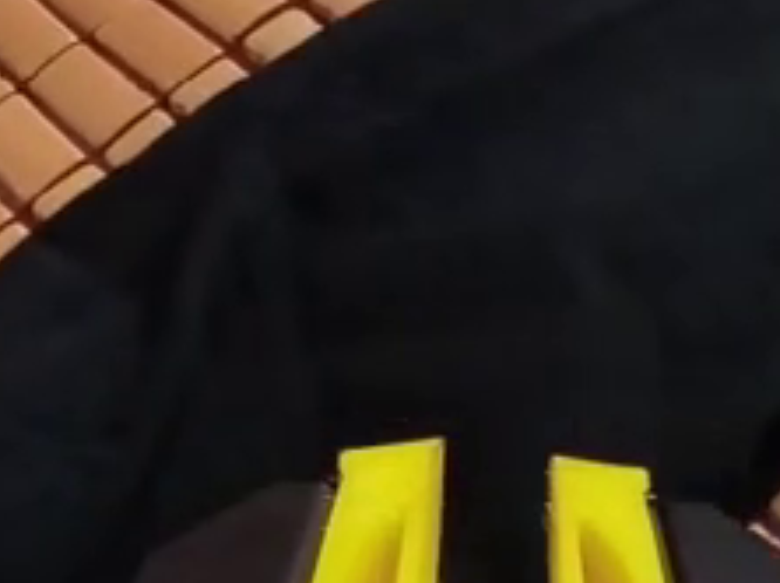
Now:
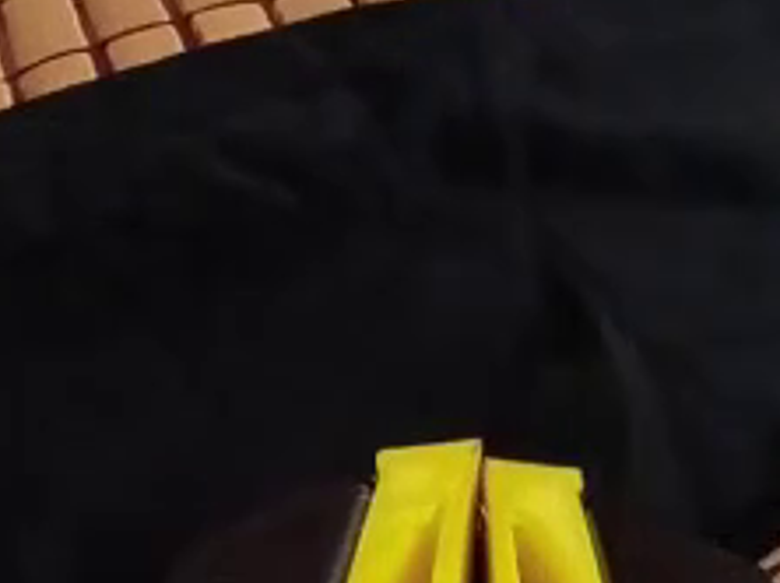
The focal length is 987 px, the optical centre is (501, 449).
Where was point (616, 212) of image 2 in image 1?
[527, 280]
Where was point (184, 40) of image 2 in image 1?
[29, 227]
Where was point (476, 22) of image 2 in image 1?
[329, 99]
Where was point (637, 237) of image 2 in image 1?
[556, 299]
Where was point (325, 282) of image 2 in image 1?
[281, 463]
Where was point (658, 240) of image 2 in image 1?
[577, 295]
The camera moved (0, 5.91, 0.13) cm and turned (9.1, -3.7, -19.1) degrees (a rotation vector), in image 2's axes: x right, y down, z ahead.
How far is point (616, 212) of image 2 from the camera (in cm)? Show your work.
Match in image 1: (527, 280)
Lens distortion: small
Corrected for the turn = (527, 280) rotated by (-9.1, 3.7, 19.1) degrees = (617, 463)
Parallax in y = 463 − 212 = 251 px
Pixels from centre = 463 − 449 = 14 px
Depth = (focal length × move down − pixels from centre × move ahead) ÷ parallax = (987 × 5.91 − 14 × 0.13) ÷ 251 = (5833.17 − 1.82) ÷ 251 = 5831.35 ÷ 251 = 23.2 cm
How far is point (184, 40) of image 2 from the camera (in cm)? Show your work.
Match in image 1: (29, 227)
Lens distortion: too large to triangulate
Depth ≈ 24.3 cm
